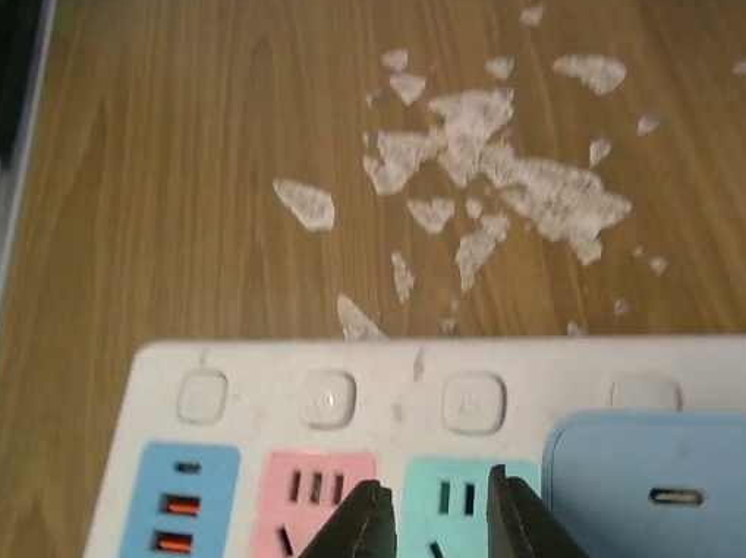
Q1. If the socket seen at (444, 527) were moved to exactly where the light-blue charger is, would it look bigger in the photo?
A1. Yes

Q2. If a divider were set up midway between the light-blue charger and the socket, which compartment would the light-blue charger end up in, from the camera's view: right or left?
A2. Right

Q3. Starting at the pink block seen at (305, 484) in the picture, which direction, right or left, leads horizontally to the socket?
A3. Right

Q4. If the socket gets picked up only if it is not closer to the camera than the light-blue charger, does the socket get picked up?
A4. Yes

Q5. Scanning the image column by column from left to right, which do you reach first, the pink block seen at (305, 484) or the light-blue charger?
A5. The pink block

